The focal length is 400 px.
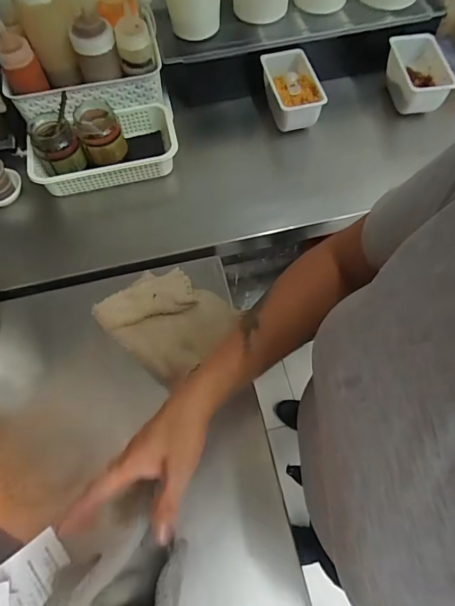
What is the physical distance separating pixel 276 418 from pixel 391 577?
104.7 cm

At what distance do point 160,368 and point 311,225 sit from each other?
31.2 cm

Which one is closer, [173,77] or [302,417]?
[302,417]

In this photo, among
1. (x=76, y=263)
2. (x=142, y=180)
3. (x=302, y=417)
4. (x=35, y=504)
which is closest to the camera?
(x=302, y=417)

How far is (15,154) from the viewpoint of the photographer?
0.68 metres

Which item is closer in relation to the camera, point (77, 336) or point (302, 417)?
point (302, 417)

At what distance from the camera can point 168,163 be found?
2.055 ft

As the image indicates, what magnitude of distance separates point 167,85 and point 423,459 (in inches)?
26.18

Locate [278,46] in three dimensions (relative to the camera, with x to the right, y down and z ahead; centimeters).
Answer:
(8.4, -42.4, 66.8)

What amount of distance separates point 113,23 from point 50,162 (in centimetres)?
22.2

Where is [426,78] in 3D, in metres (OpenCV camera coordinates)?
(0.335, -0.378, 0.679)

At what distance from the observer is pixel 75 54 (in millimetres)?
586

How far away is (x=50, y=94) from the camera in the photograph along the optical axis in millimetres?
602

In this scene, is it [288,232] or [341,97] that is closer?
[288,232]

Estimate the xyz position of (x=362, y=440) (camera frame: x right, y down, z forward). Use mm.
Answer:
(85, 86, 253)

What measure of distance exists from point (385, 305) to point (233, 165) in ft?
1.63

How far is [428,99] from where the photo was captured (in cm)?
64.5

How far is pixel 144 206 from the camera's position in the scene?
68.3cm

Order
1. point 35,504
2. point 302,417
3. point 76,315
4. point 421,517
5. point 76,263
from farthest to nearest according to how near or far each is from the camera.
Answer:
point 76,263, point 76,315, point 35,504, point 302,417, point 421,517

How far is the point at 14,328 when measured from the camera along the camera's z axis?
576 millimetres

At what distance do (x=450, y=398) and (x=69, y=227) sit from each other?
2.098ft

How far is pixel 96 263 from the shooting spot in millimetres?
752

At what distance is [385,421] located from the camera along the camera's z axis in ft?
0.80
